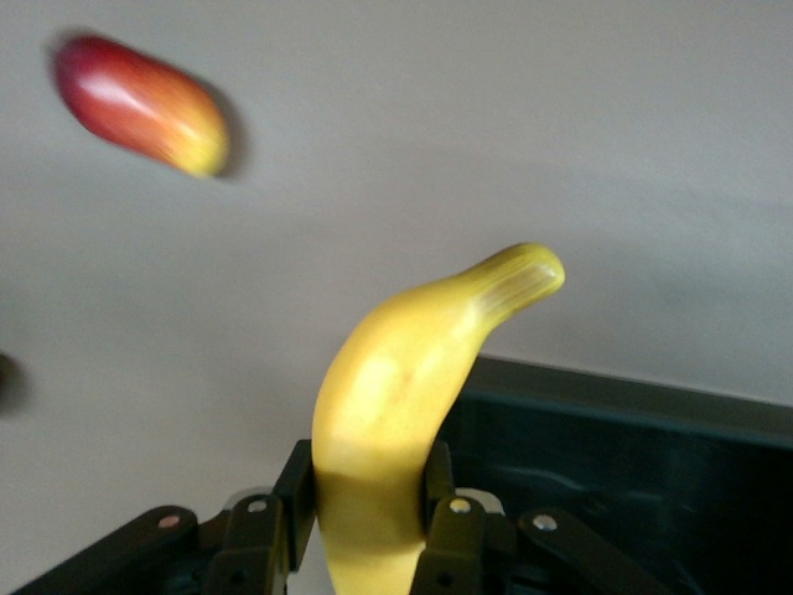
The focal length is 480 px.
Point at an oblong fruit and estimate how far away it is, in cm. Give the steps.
Position in the image: (133, 99)
Endpoints: (123, 146), (160, 61)
Span in the image = sqrt((160 - 123)^2 + (146 - 61)^2) = 93 px
Physical span ≈ 6.1 cm
Depth = focal length * physical span / span in the image = 480 * 6.1 / 93 = 31.5 cm
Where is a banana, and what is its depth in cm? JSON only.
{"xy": [392, 383], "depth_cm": 13.0}
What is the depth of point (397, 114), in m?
0.35
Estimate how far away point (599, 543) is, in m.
0.10
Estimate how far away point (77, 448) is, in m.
0.42
